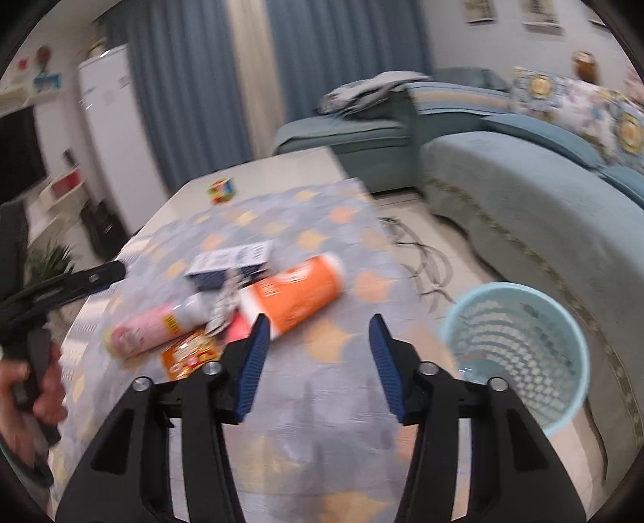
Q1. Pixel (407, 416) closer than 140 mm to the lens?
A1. Yes

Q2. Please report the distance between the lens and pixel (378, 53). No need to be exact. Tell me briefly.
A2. Around 1613 mm.

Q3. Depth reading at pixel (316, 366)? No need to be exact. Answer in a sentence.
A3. Its depth is about 231 mm.

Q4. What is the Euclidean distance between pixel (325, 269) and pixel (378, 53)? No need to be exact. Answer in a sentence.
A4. That's roughly 2372 mm.

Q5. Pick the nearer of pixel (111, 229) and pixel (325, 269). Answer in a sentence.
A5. The closer one is pixel (325, 269).

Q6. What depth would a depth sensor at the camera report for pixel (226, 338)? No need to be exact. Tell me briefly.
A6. 249 mm from the camera.

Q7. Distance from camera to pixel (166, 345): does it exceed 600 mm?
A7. No

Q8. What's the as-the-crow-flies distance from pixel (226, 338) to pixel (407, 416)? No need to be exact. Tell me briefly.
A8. About 230 mm, straight-line.

